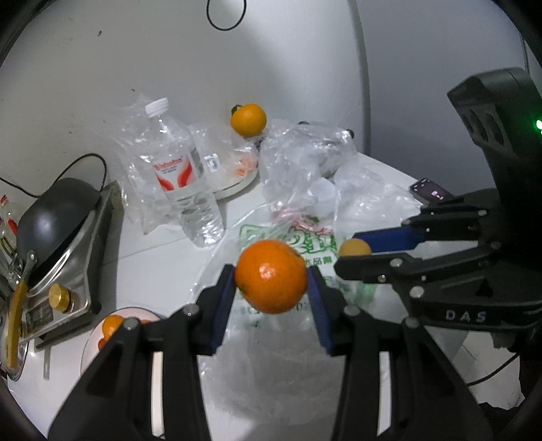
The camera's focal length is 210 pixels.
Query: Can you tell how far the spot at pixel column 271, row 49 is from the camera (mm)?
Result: 490 millimeters
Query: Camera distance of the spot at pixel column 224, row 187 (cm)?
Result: 38 centimeters
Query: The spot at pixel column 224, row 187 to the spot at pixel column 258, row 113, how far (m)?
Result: 0.25 meters
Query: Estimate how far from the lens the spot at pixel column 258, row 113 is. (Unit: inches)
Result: 19 inches
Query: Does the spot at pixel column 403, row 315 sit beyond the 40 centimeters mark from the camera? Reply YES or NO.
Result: NO
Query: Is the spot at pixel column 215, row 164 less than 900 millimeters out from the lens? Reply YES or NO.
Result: YES
